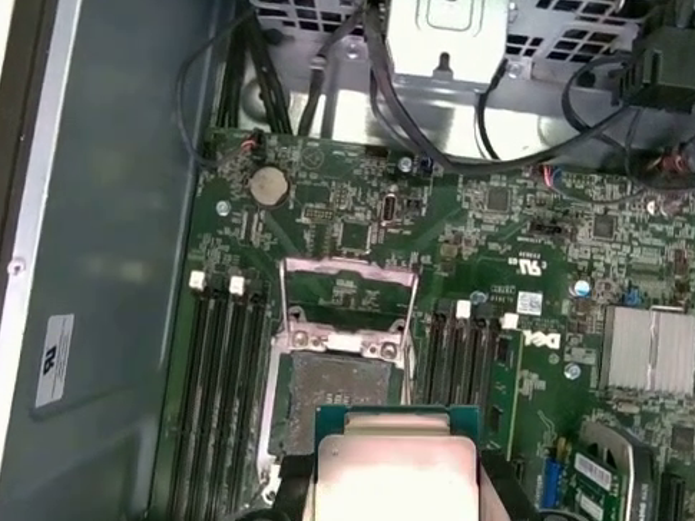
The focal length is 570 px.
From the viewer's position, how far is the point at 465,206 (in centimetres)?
30.4

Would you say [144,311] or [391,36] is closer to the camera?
[391,36]

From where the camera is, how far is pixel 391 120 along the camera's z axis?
0.321 m

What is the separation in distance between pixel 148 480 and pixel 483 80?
0.256 meters

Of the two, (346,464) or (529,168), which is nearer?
(346,464)

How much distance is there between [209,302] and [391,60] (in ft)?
0.508

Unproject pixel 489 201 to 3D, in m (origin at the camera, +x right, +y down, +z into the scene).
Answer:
(0.076, -0.032, 0.303)

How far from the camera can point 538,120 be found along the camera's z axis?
0.318 metres

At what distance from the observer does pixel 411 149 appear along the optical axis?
1.001 ft

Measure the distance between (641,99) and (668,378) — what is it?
141mm

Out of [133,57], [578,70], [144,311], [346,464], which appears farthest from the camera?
[578,70]

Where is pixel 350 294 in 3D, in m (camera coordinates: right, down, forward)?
(0.002, 0.018, 0.303)

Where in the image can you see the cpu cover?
[347,266]

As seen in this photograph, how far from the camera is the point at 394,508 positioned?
146mm

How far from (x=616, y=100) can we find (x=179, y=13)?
20.6cm

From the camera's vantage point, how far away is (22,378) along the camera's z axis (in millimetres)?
178

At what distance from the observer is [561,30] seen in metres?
0.280

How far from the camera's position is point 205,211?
0.308 m
